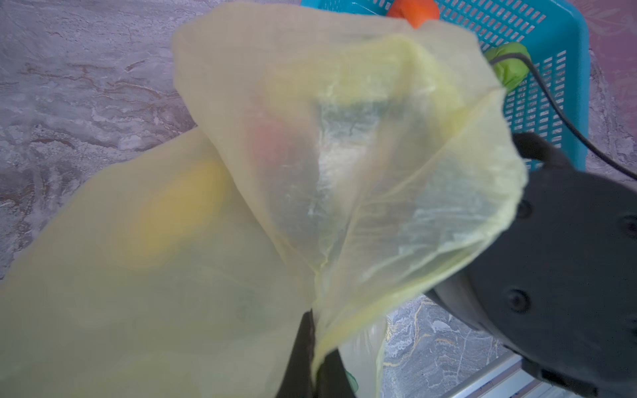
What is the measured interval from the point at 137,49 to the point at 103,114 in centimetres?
8.8

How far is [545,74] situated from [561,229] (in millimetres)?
392

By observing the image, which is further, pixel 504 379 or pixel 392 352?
pixel 504 379

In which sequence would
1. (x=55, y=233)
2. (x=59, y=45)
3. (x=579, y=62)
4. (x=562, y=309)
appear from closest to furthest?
(x=562, y=309)
(x=55, y=233)
(x=59, y=45)
(x=579, y=62)

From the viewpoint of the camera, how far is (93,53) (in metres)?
0.268

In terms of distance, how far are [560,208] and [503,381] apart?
373mm

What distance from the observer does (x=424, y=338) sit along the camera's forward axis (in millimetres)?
294

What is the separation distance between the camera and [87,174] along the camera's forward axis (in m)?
0.247

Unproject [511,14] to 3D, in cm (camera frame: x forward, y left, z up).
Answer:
(32.0, -28.0, 24.2)

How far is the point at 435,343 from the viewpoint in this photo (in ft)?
0.970

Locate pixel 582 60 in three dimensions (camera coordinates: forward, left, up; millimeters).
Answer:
(288, -342, 162)

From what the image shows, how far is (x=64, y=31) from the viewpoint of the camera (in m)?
0.266

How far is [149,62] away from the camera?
0.280 meters

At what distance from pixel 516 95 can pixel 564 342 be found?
41.1cm

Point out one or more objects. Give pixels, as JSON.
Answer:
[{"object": "yellow fruit", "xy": [186, 206]}]

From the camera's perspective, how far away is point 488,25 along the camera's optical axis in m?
0.338

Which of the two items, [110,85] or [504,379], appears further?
[504,379]

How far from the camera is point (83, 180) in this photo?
24.5 cm
